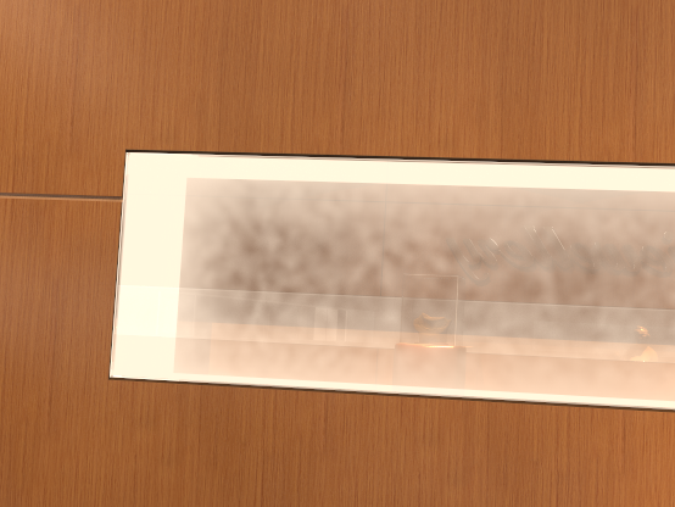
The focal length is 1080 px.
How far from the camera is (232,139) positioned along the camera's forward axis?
1929mm

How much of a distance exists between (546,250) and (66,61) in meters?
0.93

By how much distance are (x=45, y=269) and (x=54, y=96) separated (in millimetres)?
315

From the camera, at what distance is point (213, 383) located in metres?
1.90

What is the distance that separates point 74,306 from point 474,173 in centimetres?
75

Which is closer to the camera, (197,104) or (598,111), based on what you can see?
(598,111)

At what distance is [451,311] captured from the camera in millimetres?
1817

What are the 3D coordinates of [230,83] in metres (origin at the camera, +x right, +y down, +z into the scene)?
(-0.19, -0.30, 1.94)

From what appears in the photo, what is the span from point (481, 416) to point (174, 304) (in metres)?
0.57

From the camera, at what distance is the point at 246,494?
73.6 inches

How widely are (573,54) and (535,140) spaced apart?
0.16 m

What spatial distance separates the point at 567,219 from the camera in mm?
1784

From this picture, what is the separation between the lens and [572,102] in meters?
1.79

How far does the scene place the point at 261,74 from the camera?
1.93 metres

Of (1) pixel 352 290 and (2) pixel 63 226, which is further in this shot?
(2) pixel 63 226

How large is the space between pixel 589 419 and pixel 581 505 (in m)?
0.14

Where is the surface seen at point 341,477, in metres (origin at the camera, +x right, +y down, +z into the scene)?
(0.01, 0.38, 1.83)

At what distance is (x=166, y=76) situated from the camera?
1.97 meters

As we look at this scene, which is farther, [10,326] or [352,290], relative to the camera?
[10,326]

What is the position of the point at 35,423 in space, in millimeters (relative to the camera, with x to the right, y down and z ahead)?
(-529, 300, 1969)

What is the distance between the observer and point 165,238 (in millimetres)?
1948
